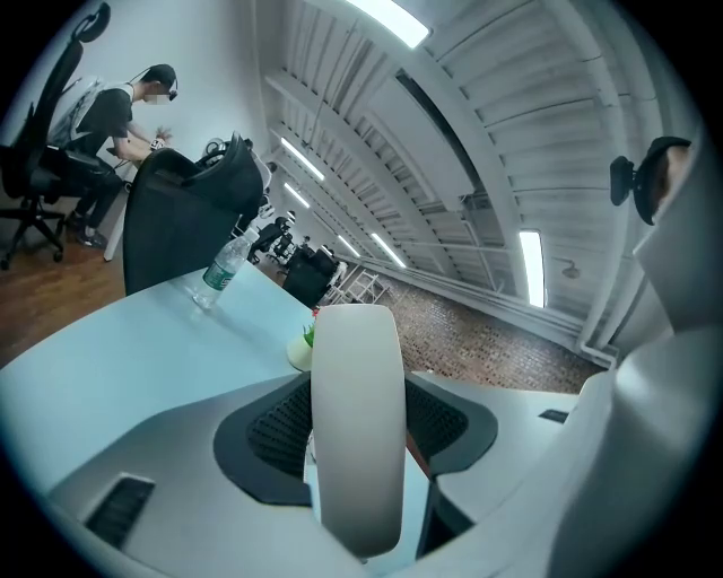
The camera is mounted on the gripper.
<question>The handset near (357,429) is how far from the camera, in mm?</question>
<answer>82 millimetres.</answer>
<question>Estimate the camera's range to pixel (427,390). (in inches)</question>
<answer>3.1 inches.</answer>
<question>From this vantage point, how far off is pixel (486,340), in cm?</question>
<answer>260.5 centimetres.</answer>
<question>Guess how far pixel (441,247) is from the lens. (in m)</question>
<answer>3.329 metres.</answer>
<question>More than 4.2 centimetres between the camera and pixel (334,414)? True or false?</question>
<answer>True.</answer>
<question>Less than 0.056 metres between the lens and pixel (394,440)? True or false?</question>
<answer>False.</answer>
